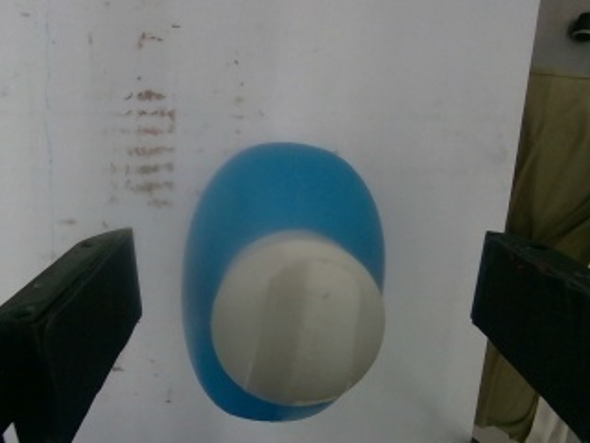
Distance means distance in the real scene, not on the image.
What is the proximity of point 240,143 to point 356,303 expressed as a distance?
0.20 metres

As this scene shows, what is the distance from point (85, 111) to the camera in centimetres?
24.1

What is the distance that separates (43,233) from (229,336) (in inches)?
9.09

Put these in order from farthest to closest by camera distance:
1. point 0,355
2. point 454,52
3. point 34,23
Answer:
point 454,52
point 34,23
point 0,355

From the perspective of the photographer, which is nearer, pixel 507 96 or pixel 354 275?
pixel 354 275

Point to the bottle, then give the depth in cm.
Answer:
(281, 277), 7.2 cm

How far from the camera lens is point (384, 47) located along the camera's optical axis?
26.2 centimetres

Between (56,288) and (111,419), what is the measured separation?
0.841 ft

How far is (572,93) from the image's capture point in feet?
1.28

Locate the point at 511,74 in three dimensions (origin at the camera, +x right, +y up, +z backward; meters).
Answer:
(0.144, 0.098, -0.276)

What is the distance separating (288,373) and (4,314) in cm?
4.8

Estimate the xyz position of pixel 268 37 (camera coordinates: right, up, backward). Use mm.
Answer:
(-17, 116, -251)

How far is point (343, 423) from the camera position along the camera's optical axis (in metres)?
0.29

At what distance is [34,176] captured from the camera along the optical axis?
24.2 cm

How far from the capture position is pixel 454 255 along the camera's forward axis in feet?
0.95

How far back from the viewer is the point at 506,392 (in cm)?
42.8

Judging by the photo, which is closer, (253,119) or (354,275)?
(354,275)

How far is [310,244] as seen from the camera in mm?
75
